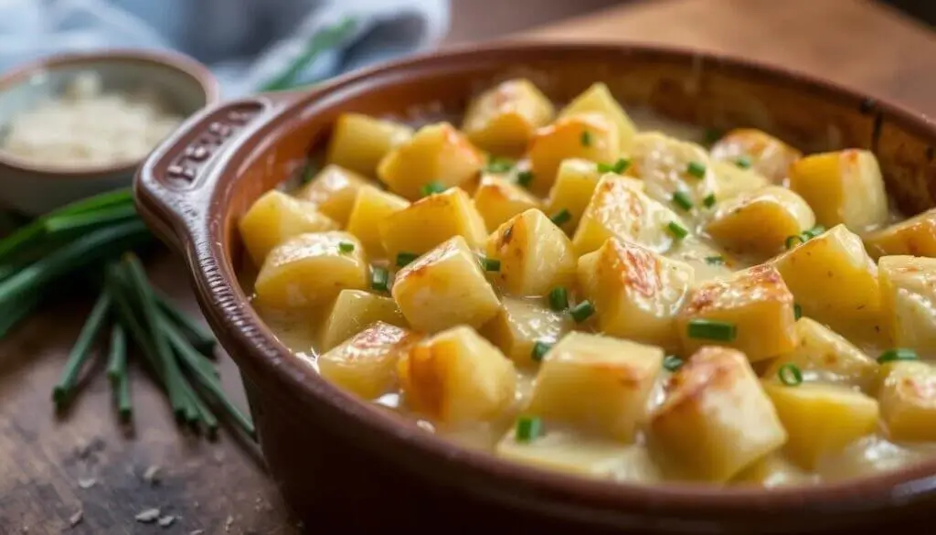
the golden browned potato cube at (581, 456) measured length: 4cm
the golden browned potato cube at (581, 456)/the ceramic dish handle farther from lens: the ceramic dish handle
